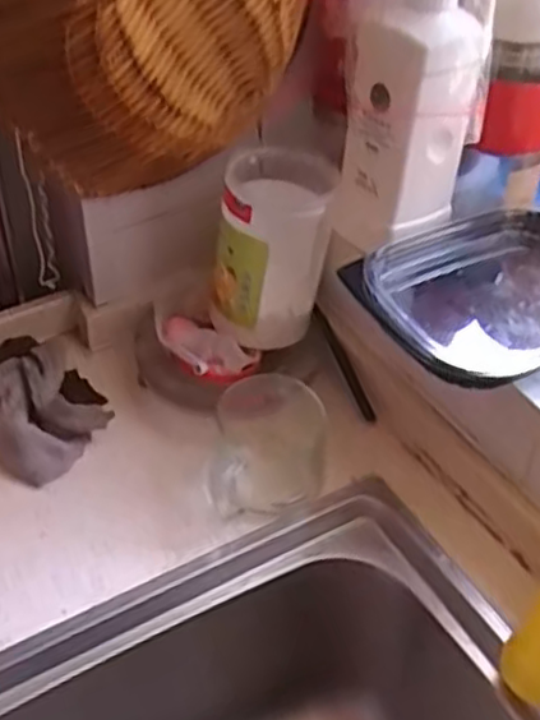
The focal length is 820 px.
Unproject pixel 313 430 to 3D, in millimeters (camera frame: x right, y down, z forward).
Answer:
(35, 57, 699)

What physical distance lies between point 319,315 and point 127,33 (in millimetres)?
327

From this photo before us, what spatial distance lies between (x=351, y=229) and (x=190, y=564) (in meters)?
0.319

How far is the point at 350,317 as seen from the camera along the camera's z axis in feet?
2.571

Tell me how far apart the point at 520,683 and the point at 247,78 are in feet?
1.622

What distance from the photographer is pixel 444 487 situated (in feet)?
2.418

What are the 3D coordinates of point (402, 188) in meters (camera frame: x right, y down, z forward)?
(0.111, -0.144, 0.688)

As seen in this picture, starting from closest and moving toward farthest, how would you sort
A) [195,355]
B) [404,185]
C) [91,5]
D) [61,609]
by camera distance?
[91,5], [61,609], [404,185], [195,355]

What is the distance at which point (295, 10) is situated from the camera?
683 millimetres

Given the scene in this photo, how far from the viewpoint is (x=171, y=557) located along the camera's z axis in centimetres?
66.4

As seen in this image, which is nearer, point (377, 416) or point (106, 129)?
point (106, 129)

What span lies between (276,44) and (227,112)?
7.2cm

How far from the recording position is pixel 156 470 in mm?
731

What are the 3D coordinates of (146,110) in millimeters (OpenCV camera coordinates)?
(-101, -204, 650)

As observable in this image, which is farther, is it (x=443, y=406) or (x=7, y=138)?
(x=443, y=406)

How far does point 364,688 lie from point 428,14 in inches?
21.20

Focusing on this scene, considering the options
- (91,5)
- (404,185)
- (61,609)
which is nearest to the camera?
(91,5)

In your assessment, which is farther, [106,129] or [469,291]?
[469,291]

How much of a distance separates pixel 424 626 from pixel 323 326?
270 mm

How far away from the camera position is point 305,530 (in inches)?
27.09

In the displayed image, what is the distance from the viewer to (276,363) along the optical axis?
765mm

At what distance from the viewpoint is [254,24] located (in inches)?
25.41

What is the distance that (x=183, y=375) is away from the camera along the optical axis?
0.782 metres
